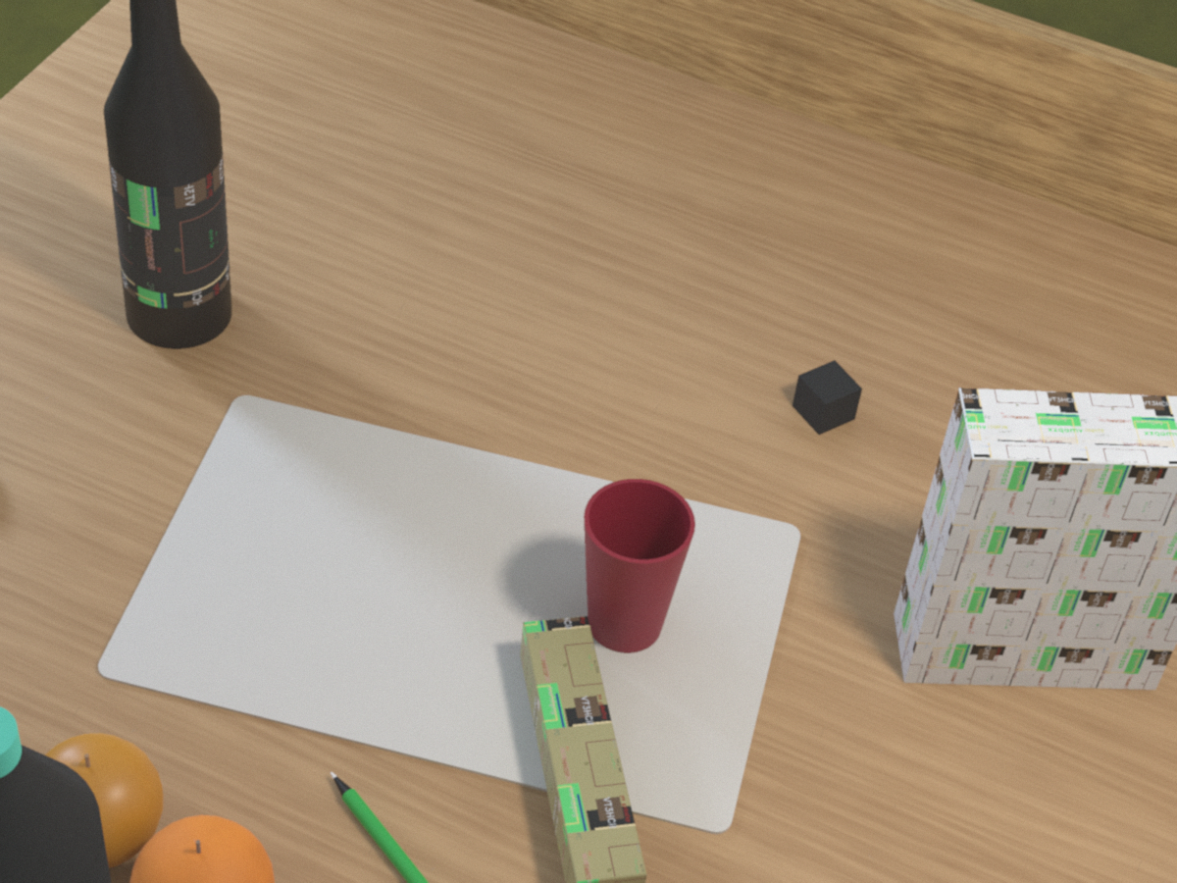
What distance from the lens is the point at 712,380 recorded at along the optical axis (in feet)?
5.133

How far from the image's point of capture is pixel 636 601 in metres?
1.339

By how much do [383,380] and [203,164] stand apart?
205mm

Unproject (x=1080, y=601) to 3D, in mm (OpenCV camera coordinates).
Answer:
(303, 99, 1333)

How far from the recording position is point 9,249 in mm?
1601

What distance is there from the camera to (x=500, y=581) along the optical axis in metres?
1.419

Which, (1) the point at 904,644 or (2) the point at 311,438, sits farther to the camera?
(2) the point at 311,438

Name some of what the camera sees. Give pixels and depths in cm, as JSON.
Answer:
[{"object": "box", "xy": [1047, 545], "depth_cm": 129.2}, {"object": "block", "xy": [827, 397], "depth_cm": 151.5}]

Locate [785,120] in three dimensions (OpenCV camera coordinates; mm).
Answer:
(161, -263, 1776)

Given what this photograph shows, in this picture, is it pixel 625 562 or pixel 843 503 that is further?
pixel 843 503

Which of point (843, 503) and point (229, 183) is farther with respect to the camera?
point (229, 183)

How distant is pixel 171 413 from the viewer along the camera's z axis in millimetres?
1502

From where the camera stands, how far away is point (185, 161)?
1424mm

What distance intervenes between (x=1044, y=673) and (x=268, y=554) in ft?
1.666

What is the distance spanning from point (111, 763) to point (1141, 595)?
0.624 m

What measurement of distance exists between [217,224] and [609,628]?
1.299 feet

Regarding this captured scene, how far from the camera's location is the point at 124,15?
5.916 ft

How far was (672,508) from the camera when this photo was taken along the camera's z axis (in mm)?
1352
